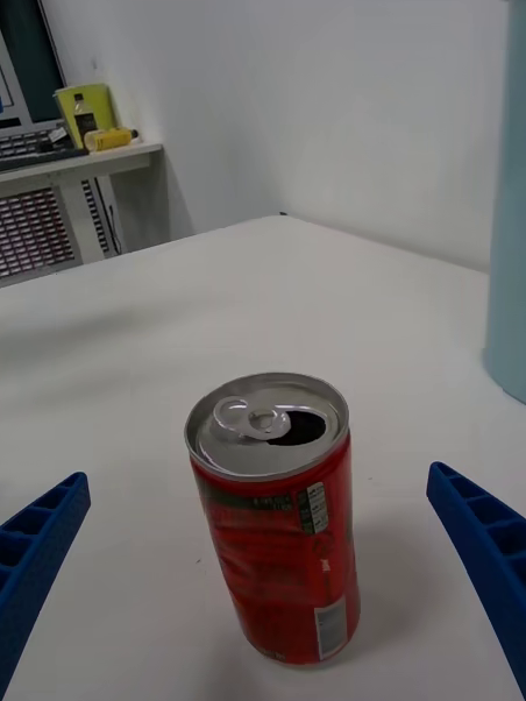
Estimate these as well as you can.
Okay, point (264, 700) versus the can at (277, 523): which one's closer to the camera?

can at (277, 523)

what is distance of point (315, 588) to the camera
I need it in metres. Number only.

0.149

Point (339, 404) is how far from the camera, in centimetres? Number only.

14.9

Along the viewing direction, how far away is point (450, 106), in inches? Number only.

18.4

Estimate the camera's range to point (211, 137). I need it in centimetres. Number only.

106.5

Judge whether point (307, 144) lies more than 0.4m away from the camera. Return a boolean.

True

